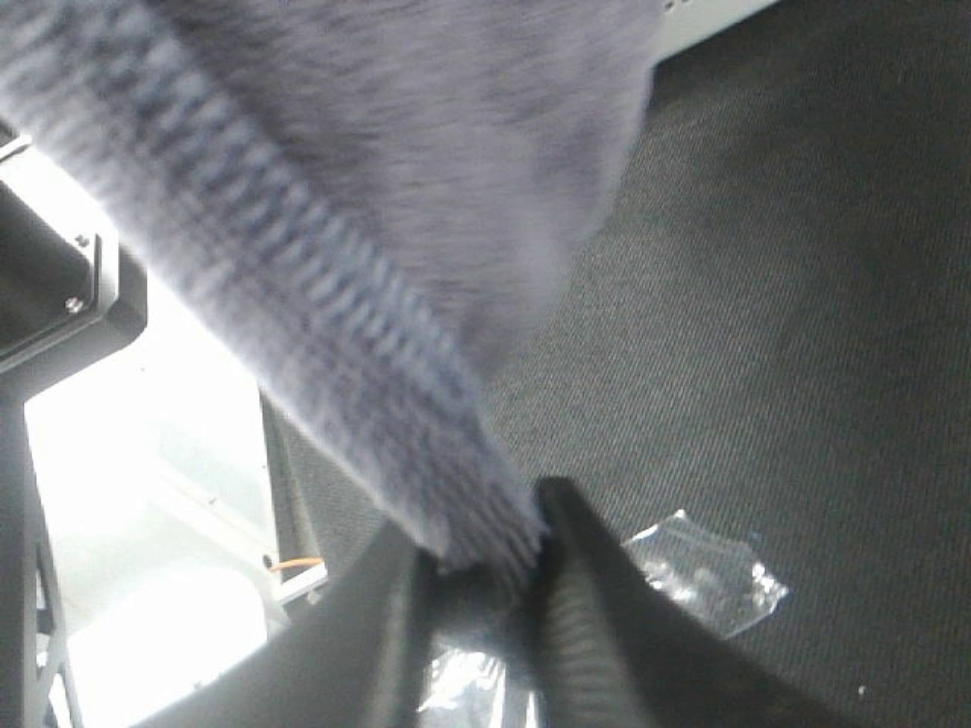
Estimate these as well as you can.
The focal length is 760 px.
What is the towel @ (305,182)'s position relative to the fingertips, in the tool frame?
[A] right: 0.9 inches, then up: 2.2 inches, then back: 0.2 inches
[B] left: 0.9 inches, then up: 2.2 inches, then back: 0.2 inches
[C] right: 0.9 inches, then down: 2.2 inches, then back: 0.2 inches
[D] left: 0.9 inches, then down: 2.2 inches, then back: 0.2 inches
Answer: B
